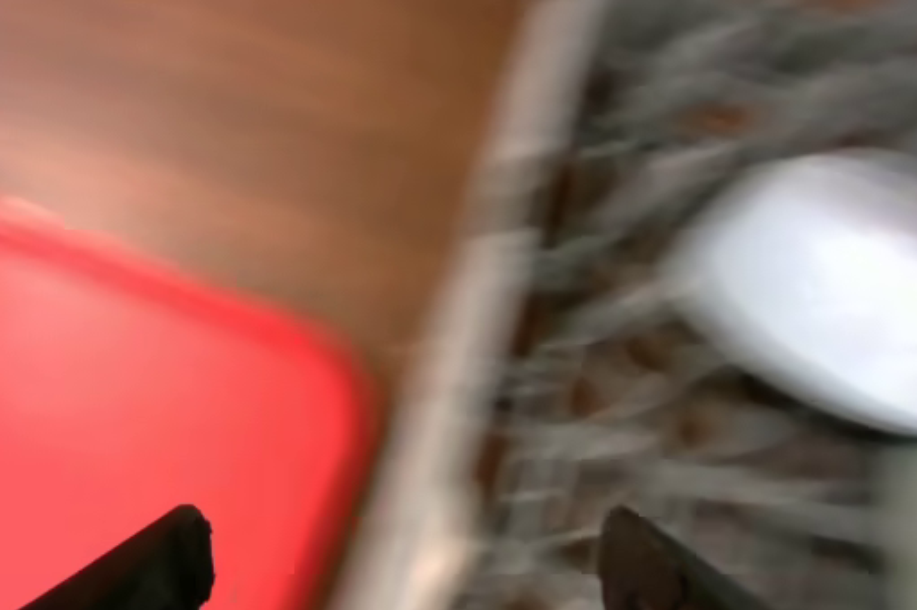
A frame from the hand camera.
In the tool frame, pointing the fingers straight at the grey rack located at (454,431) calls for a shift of 0.022 metres to the right and 0.078 metres down.
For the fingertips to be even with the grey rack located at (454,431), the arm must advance 0.139 metres.
